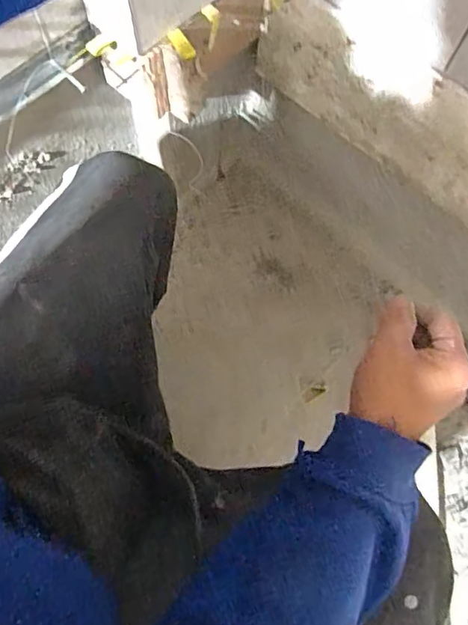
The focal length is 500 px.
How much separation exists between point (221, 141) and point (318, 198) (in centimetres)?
18.1

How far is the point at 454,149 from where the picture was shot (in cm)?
52.7

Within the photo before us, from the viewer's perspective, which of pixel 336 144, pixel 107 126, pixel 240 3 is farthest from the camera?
pixel 336 144

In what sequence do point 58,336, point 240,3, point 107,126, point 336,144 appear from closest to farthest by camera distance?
point 58,336
point 240,3
point 107,126
point 336,144

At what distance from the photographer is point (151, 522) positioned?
1.441ft

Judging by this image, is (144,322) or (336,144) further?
(336,144)

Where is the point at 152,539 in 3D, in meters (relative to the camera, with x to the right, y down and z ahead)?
(-0.069, 0.181, 0.430)

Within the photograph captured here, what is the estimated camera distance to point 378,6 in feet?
1.521

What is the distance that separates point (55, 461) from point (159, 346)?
0.374 metres

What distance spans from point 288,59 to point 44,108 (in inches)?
11.96

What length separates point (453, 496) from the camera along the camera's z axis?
2.412 ft

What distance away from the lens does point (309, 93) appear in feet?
2.022

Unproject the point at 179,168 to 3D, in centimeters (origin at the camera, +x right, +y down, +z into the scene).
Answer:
(-9.0, -23.2, 77.0)

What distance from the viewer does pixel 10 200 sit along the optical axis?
61.2 centimetres

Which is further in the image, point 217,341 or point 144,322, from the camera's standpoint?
point 217,341

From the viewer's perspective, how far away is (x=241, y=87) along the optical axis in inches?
28.01

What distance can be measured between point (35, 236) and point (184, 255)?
36.2 centimetres

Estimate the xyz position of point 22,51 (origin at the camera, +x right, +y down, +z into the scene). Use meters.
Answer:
(-0.205, -0.252, 0.444)

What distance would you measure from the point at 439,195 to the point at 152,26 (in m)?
0.373

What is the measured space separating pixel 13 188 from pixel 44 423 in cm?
31.2

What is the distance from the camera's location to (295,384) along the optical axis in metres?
0.787

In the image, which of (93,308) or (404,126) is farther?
(404,126)

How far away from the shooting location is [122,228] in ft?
1.568
